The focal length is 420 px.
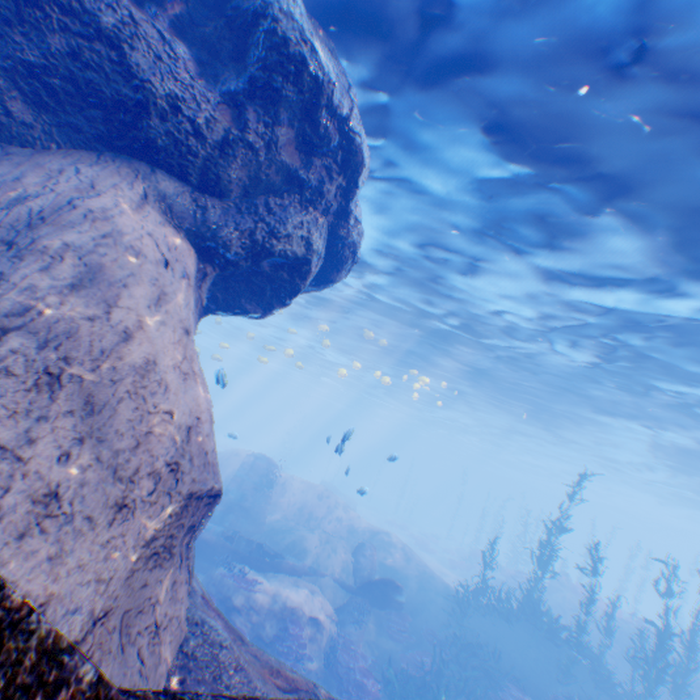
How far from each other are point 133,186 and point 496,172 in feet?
24.1

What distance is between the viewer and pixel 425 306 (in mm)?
18066

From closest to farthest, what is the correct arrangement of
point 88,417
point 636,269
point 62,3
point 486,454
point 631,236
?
1. point 88,417
2. point 62,3
3. point 631,236
4. point 636,269
5. point 486,454

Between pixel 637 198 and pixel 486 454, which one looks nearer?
pixel 637 198

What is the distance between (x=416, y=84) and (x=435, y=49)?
79cm

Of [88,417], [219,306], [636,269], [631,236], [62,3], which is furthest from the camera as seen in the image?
[636,269]

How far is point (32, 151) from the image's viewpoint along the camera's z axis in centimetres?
540

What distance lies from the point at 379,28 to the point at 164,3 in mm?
3453

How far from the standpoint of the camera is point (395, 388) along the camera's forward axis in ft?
134

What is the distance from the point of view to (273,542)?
699 inches

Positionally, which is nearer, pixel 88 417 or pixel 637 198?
pixel 88 417

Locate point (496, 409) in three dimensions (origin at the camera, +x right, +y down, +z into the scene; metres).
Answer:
(11.06, 4.66, 32.64)

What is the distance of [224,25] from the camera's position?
229 inches

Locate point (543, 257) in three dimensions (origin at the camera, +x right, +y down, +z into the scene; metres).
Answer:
(5.14, -2.44, 11.79)

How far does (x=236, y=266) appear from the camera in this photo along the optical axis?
274 inches

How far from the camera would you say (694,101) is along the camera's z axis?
6.76 m

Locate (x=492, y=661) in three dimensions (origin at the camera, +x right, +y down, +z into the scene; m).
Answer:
(5.16, 11.41, 15.05)

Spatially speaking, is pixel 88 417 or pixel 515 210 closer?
pixel 88 417

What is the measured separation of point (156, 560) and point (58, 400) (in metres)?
2.01

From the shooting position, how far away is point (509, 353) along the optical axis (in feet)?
64.9

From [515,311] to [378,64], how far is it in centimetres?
997

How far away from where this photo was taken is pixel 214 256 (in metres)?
6.68

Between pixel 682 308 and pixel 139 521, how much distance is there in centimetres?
1361
